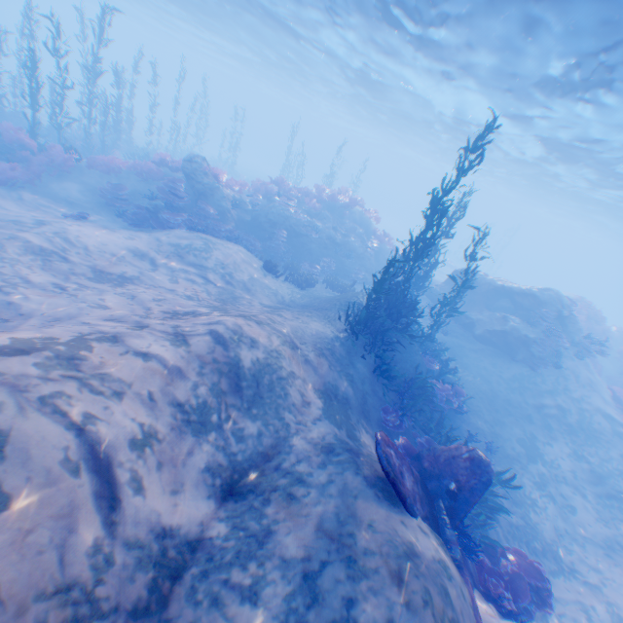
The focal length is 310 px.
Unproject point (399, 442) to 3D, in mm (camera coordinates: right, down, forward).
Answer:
(2342, 3481, 8281)

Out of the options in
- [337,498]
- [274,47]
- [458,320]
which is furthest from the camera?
[274,47]

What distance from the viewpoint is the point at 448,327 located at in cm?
1903

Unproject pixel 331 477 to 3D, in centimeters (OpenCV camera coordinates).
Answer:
(33, 277, 519)

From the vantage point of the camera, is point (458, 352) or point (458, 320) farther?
point (458, 320)

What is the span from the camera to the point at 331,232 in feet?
67.3

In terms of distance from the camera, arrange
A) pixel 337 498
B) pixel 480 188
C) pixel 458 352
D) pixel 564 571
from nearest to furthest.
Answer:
1. pixel 337 498
2. pixel 564 571
3. pixel 458 352
4. pixel 480 188

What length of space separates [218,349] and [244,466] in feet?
6.83

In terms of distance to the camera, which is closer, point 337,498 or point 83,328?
point 337,498

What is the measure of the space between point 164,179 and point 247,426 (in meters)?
16.2

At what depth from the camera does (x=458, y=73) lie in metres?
17.2

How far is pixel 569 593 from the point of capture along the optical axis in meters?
9.27

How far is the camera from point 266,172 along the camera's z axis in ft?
174

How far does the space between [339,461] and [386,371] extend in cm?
479

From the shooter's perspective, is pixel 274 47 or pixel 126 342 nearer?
pixel 126 342

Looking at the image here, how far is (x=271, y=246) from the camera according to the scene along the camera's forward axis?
1852 centimetres

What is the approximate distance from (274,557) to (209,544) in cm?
90

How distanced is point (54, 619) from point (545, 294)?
70.4ft

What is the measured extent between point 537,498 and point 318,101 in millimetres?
55073

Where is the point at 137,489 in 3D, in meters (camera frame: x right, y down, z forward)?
(-2.17, 2.22, 3.89)

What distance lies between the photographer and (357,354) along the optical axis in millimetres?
9734

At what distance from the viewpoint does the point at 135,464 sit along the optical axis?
3.96 metres

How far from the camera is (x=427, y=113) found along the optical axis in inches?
1095
